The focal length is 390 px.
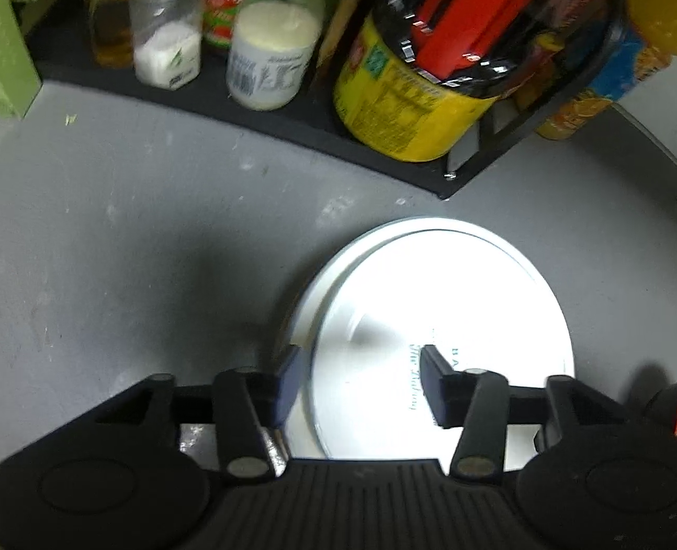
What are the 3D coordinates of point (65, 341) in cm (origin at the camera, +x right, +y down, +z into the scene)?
(-16.0, 4.1, 18.2)

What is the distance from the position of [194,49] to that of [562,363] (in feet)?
1.068

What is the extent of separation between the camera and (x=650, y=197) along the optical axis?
40.3 cm

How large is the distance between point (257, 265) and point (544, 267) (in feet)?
0.773

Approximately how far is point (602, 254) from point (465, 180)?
205 mm

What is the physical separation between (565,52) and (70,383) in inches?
17.98

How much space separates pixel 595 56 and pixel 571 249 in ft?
0.732

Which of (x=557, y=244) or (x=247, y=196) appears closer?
(x=247, y=196)

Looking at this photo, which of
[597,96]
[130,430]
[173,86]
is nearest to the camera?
[130,430]

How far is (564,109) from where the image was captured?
0.976 feet

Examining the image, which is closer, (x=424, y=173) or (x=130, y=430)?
(x=130, y=430)

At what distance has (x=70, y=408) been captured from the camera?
0.569 ft

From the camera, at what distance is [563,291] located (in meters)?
0.299

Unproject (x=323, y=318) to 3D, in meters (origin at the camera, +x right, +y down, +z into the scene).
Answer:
(-0.008, 0.021, 0.187)

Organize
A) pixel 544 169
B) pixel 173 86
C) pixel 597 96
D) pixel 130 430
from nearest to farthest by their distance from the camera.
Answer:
pixel 130 430 < pixel 173 86 < pixel 597 96 < pixel 544 169

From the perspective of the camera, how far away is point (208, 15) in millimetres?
209

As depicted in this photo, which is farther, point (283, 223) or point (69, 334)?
point (283, 223)

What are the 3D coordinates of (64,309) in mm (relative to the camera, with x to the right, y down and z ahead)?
(-163, 22, 186)

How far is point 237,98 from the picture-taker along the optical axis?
23.6 centimetres

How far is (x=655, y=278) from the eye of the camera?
36.1 cm

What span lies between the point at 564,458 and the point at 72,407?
232 millimetres

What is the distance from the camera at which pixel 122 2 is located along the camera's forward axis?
0.558 ft

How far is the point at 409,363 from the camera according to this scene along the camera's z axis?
224 mm
